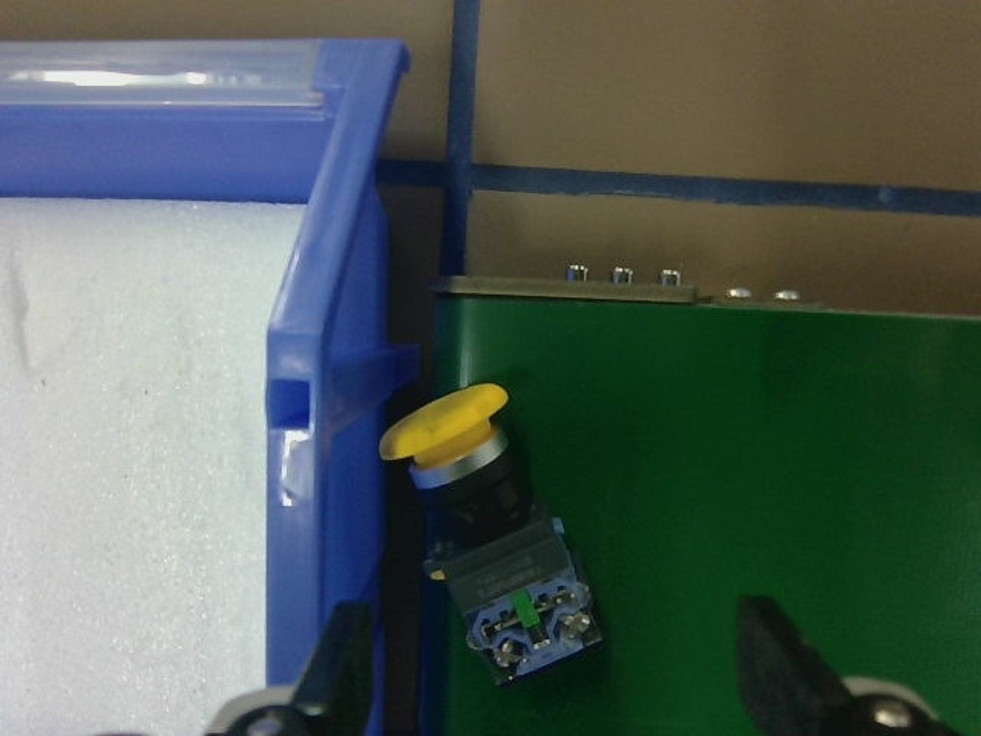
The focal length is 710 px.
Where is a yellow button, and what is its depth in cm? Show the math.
Location: (440, 433)
Opposite edges: (387, 459), (506, 399)
Size in the image = √((506 - 387)² + (459 - 399)²) = 133 px
Real size ≈ 3.9 cm
Distance = focal length × real size / size in the image = 710 × 3.9 / 133 = 20.8 cm
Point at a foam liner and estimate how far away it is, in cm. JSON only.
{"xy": [138, 302], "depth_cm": 26.2}
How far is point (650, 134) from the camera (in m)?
0.277
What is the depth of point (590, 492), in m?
0.218
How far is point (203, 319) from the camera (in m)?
0.261
